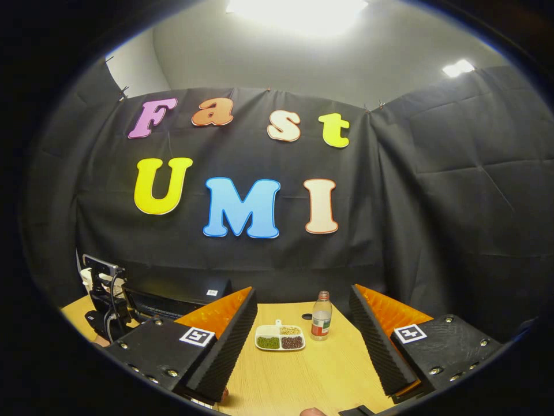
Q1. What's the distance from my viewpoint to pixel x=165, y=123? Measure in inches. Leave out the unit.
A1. 31.2

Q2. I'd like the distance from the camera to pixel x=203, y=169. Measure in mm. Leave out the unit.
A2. 795

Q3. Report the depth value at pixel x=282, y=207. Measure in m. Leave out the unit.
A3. 0.808

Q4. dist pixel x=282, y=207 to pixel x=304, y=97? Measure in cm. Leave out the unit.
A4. 80.0

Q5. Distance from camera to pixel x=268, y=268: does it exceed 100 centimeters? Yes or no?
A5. No.

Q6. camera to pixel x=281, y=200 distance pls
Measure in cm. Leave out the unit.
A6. 81.2

